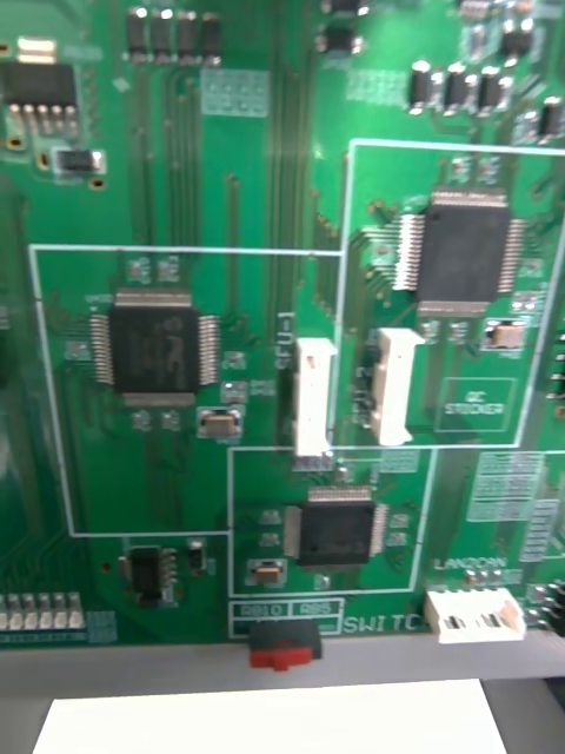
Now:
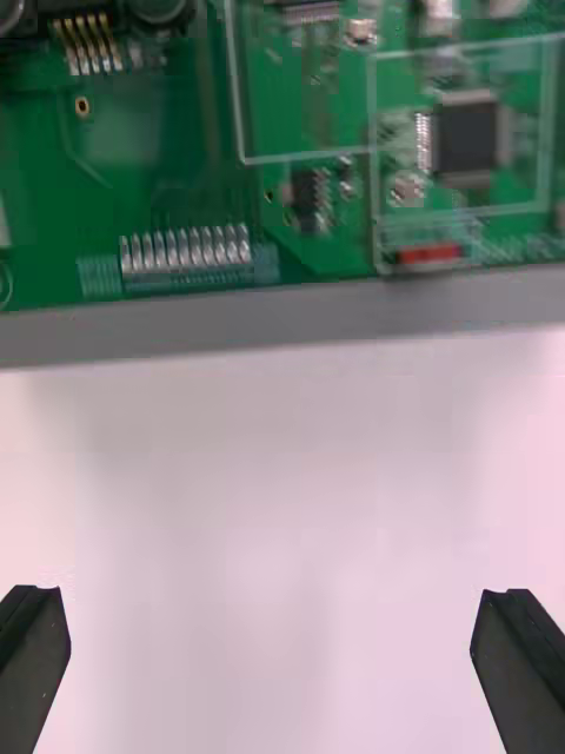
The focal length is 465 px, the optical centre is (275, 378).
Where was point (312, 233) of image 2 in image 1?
[155, 603]
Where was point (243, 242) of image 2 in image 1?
[73, 607]
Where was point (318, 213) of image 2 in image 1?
[162, 586]
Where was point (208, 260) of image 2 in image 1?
[31, 624]
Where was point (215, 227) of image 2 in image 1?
[40, 594]
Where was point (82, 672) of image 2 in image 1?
out of view
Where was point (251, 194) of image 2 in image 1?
[83, 566]
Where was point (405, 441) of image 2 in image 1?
hidden
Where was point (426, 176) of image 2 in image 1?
[290, 560]
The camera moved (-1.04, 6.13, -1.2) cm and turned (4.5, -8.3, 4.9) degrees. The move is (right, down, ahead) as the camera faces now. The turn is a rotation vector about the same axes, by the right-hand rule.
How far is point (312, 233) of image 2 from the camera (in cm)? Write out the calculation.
In image 1: (155, 603)
Lens distortion: small
With the camera's turn undone = (155, 603) rotated by (-4.5, 8.3, -4.9) degrees = (242, 651)
Disparity in y = 651 − 233 = 418 px
Pixels from centre = 651 − 378 = 273 px
Depth = (focal length × move down − pixels from centre × move ahead) / disparity = (465 × 6.13 − 273 × (-1.2)) / 418 = (2850.45 − (-327.6)) / 418 = 3178.05 / 418 = 7.6 cm
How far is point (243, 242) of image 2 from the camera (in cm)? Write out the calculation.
In image 1: (73, 607)
Lens distortion: small
With the camera's turn undone = (73, 607) rotated by (-4.5, 8.3, -4.9) degrees = (163, 656)
Disparity in y = 656 − 242 = 414 px
Pixels from centre = 656 − 378 = 278 px
Depth = (focal length × move down − pixels from centre × move ahead) / disparity = (465 × 6.13 − 278 × (-1.2)) / 414 = (2850.45 − (-333.6)) / 414 = 3184.05 / 414 = 7.7 cm
